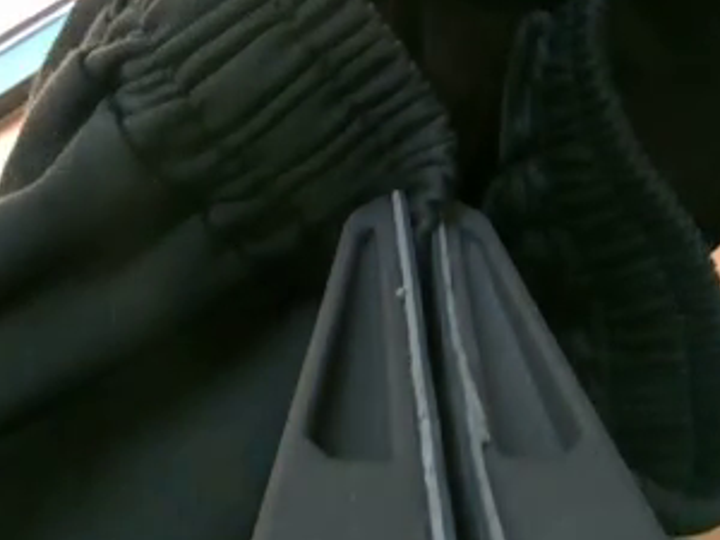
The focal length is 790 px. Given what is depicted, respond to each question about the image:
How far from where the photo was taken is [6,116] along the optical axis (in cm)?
124.3

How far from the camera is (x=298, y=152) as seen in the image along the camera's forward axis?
0.435 ft

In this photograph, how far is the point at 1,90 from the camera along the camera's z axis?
1.23m

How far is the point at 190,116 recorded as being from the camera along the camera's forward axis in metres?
0.13

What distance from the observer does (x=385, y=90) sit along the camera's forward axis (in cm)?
13.0

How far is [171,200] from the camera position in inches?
5.36
